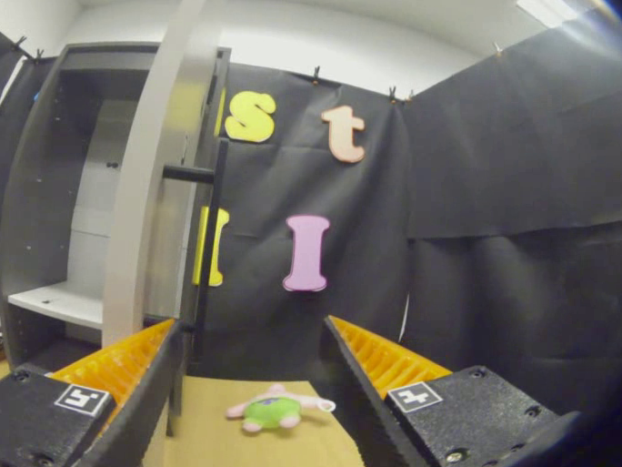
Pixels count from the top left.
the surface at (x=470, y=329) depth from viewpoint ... 32 in
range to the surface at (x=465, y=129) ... 36 in
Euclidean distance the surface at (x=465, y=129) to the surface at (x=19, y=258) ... 55 in
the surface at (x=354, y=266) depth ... 44 in
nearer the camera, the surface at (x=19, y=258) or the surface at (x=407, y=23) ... the surface at (x=19, y=258)
